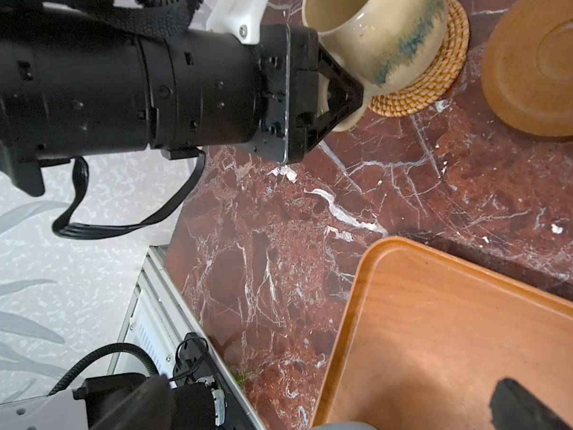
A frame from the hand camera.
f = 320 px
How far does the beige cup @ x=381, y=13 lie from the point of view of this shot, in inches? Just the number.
7.7
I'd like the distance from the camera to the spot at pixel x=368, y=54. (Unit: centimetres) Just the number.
21.4
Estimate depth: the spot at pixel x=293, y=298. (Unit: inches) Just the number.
13.7
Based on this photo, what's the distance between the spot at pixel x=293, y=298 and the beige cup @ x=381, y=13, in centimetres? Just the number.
25.8
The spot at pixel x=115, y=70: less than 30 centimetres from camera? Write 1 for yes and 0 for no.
1
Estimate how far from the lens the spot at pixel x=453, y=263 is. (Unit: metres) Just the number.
0.224
